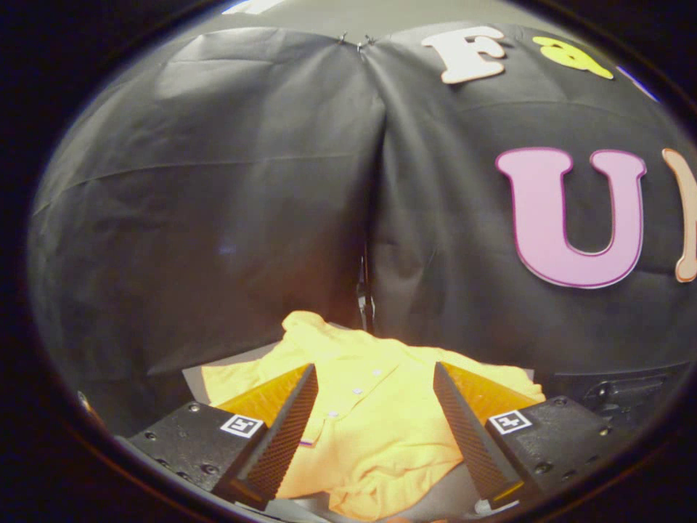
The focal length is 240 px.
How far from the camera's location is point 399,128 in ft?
1.635

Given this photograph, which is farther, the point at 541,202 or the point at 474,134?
the point at 474,134

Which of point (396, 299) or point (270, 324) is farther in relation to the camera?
point (396, 299)

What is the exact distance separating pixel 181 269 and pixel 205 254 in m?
0.054

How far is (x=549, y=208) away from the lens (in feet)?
1.006

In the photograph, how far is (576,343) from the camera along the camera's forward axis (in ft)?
0.889

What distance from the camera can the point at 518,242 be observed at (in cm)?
37.2

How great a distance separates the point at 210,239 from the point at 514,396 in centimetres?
44.2

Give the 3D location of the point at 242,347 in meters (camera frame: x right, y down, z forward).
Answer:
(-0.215, 0.190, 0.411)

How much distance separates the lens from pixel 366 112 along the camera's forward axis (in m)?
0.480

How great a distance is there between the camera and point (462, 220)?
45.3cm

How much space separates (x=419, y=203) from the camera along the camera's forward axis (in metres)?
0.511

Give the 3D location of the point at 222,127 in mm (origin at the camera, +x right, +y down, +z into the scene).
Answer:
(-242, -280, 322)

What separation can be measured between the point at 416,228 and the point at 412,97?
405 mm

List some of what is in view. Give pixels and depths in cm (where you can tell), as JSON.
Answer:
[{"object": "yellow shirt", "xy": [367, 428]}, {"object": "table", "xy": [197, 378], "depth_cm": 31.1}]

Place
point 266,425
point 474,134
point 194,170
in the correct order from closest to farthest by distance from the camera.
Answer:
1. point 266,425
2. point 194,170
3. point 474,134

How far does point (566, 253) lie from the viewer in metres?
0.294

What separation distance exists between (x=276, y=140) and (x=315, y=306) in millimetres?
409
